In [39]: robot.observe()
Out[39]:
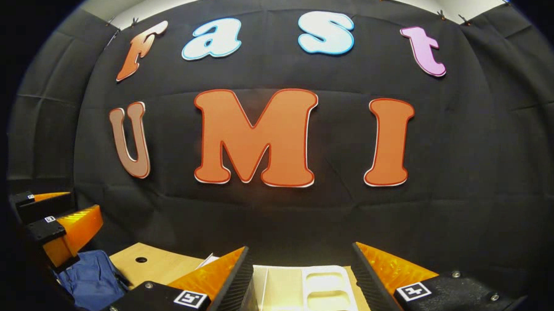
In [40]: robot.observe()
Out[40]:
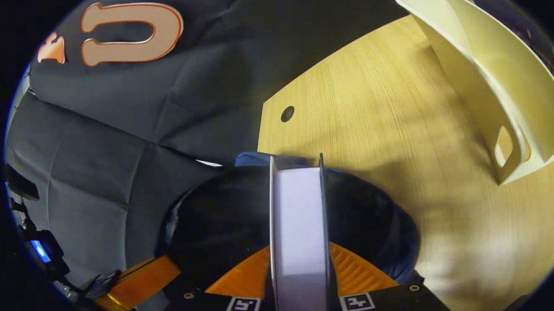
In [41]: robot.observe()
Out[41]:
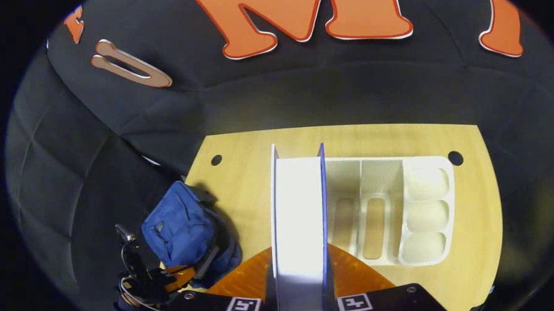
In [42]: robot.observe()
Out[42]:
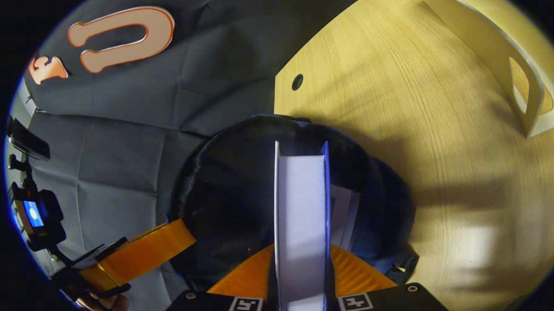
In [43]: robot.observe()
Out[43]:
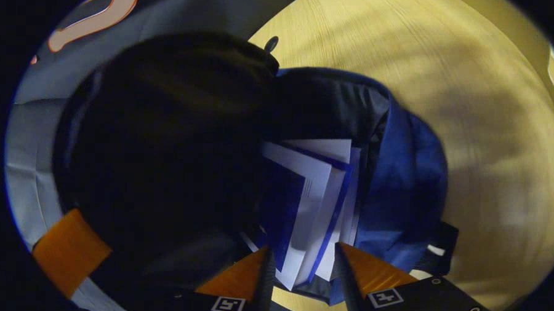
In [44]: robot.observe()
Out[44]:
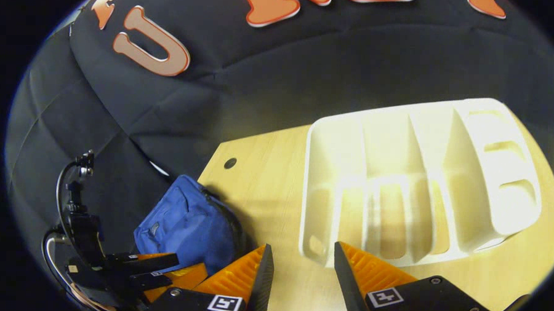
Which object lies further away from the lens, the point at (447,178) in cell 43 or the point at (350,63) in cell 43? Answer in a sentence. Looking at the point at (447,178) in cell 43 and the point at (350,63) in cell 43, the one further back is the point at (350,63) in cell 43.
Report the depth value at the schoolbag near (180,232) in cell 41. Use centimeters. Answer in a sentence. Along the camera's viewing axis, the schoolbag near (180,232) in cell 41 is 51.4 cm out.
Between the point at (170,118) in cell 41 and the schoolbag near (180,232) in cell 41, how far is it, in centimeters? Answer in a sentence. Measured point to point, the schoolbag near (180,232) in cell 41 and the point at (170,118) in cell 41 are 50.1 cm apart.
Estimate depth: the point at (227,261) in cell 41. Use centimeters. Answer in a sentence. The scene depth at the point at (227,261) in cell 41 is 47.3 cm.
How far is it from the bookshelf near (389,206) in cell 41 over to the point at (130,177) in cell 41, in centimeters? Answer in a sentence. The bookshelf near (389,206) in cell 41 and the point at (130,177) in cell 41 sit about 106.7 cm from each other.
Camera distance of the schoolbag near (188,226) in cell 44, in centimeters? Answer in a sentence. The camera is separated from the schoolbag near (188,226) in cell 44 by 39.5 cm.
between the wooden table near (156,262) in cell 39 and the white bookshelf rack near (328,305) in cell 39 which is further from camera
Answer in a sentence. In terms of distance to the camera, between the wooden table near (156,262) in cell 39 and the white bookshelf rack near (328,305) in cell 39 the larger belongs to the wooden table.
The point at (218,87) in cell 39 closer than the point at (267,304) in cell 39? no
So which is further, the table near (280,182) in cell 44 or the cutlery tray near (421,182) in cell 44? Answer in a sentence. Between the table near (280,182) in cell 44 and the cutlery tray near (421,182) in cell 44, the greater distance from the camera belongs to the table.
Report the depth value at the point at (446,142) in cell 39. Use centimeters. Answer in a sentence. The point at (446,142) in cell 39 sits 49.9 cm from the camera.
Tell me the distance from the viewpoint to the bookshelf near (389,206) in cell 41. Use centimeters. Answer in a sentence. The bookshelf near (389,206) in cell 41 has a depth from the camera of 42.7 cm.
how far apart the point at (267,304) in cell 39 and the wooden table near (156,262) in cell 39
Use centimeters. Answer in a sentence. The point at (267,304) in cell 39 and the wooden table near (156,262) in cell 39 are 50.4 cm apart.
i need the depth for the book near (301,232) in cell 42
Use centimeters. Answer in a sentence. The book near (301,232) in cell 42 has a depth from the camera of 11.4 cm.
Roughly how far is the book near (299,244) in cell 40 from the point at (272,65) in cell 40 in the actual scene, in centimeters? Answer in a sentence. The actual distance between the book near (299,244) in cell 40 and the point at (272,65) in cell 40 is close to 55.0 cm.
